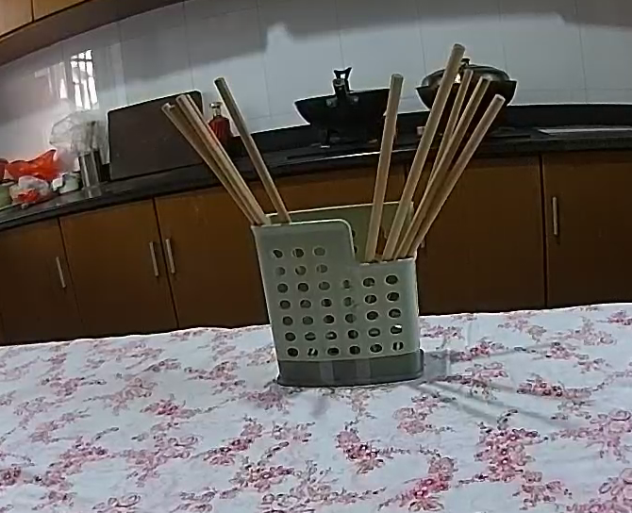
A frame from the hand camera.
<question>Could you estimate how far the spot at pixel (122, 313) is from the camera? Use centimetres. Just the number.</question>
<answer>184</answer>
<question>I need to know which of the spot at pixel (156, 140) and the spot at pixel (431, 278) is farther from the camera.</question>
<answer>spot at pixel (156, 140)</answer>
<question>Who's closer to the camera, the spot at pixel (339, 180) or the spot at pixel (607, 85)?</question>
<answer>spot at pixel (339, 180)</answer>
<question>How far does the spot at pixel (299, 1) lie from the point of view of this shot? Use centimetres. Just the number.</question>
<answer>207</answer>
